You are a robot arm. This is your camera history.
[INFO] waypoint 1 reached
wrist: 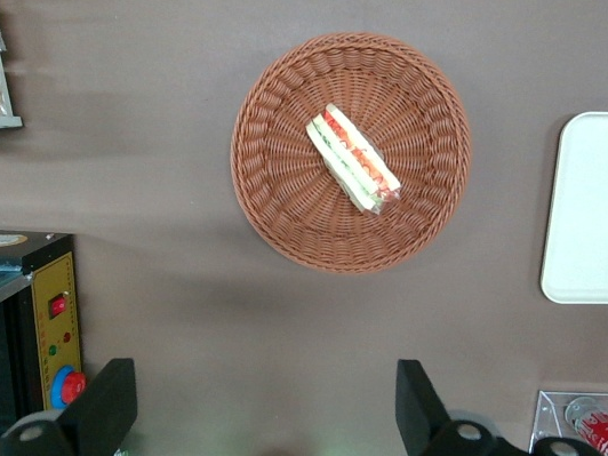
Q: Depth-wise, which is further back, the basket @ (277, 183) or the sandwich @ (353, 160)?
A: basket
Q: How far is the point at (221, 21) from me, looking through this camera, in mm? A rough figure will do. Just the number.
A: 560
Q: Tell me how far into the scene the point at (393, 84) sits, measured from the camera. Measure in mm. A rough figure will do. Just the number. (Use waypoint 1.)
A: 560
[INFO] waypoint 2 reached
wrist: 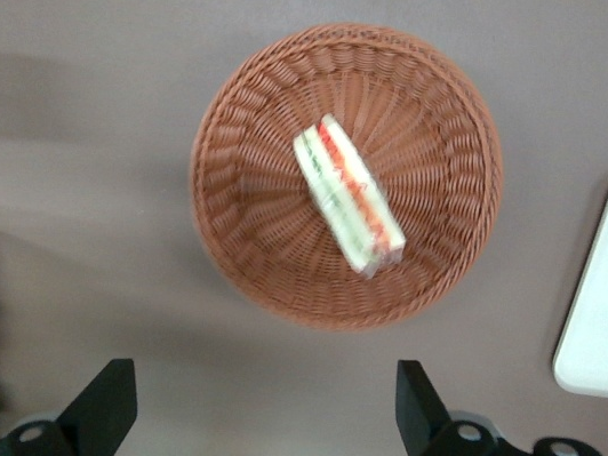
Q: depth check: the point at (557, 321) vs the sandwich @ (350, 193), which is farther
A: point at (557, 321)
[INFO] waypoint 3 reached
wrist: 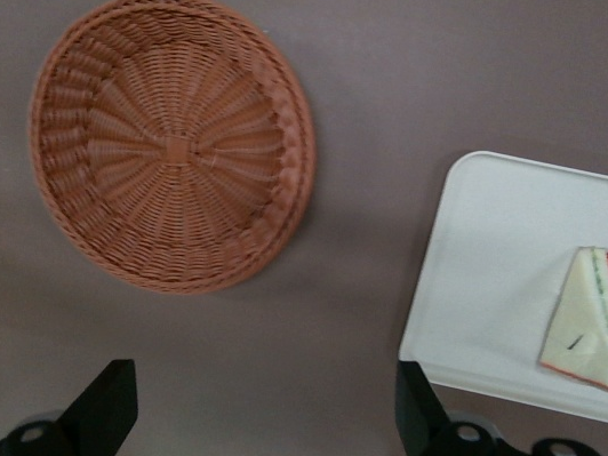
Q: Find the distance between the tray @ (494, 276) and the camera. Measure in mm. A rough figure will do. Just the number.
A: 481
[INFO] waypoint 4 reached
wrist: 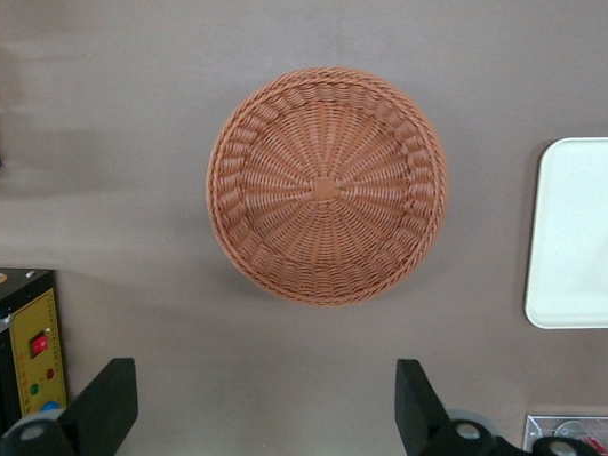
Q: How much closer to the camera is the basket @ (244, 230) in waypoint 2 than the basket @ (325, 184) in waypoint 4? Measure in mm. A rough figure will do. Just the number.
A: 109
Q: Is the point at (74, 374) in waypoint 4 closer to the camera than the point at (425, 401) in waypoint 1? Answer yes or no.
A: No
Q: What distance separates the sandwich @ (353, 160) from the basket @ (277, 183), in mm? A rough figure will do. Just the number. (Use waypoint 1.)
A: 130
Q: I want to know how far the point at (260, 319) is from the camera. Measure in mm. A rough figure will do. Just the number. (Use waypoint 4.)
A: 640
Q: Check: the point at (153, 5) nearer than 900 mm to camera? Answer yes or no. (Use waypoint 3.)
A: Yes
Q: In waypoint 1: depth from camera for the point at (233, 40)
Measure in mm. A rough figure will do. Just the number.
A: 565
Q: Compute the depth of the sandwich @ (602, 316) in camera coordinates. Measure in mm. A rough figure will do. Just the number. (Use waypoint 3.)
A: 454
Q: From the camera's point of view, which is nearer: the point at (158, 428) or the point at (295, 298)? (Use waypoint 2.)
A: point at (295, 298)
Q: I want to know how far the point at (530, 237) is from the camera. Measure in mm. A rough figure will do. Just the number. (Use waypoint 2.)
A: 483
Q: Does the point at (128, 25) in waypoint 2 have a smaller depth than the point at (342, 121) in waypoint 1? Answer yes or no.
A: Yes
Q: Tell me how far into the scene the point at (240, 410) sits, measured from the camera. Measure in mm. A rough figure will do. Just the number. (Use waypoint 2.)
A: 557
